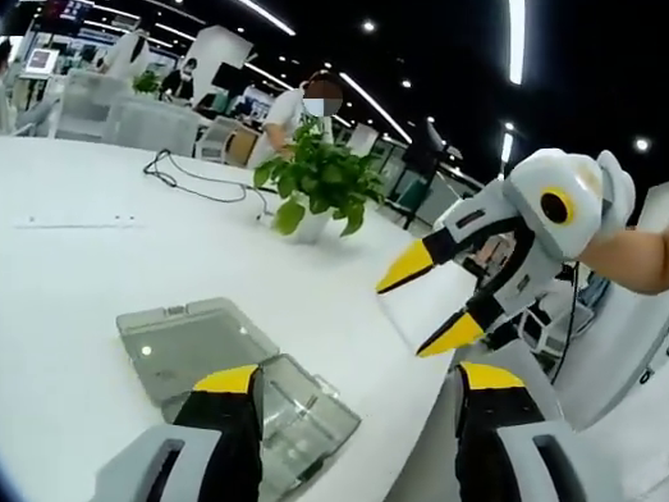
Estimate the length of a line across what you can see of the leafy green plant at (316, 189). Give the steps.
True size ≈ 26.7 cm
Edge pixels: (277, 228), (352, 155)
Apparent size = √((352 − 277)² + (228 − 155)²) = 105 px
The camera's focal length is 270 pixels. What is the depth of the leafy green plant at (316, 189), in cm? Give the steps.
Depth = focal length × true size ÷ apparent size = 270 × 26.7 ÷ 105 = 68.7 cm
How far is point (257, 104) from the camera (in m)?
4.655
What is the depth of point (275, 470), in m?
0.176
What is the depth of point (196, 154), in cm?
228.4
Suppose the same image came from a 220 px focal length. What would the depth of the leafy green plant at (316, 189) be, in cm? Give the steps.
Depth = focal length × true size ÷ apparent size = 220 × 26.7 ÷ 105 = 55.9 cm
